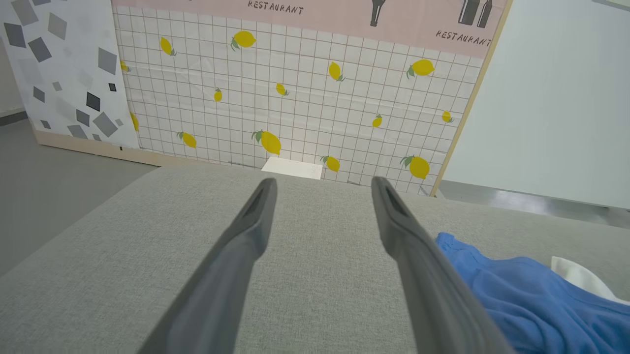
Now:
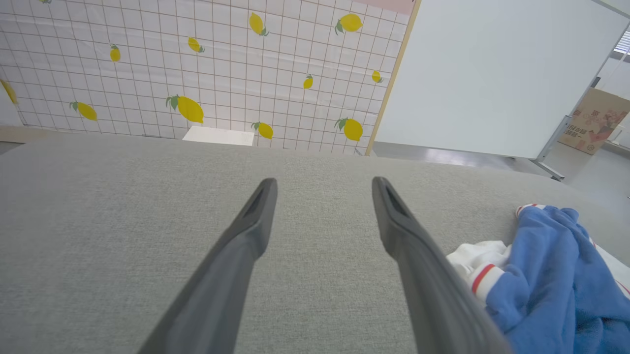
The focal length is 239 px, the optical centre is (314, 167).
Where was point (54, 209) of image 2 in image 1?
[195, 224]
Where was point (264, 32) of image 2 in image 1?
[340, 78]
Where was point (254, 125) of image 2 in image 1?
[323, 158]
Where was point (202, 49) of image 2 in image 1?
[286, 92]
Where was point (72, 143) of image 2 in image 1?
[197, 170]
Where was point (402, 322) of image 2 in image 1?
out of view
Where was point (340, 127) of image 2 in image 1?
[406, 164]
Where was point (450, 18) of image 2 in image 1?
[527, 59]
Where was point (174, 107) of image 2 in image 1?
[258, 140]
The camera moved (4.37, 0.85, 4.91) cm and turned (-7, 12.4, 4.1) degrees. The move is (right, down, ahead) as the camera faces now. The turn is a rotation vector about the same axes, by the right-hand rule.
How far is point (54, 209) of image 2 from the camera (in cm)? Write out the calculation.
Same point in image 1: (195, 224)
Lens distortion: too large to triangulate
Depth by eye ≈ 22.0 cm
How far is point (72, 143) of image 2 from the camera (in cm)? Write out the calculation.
Same point in image 1: (197, 170)
Lens distortion: too large to triangulate
Depth by eye ≈ 32.7 cm
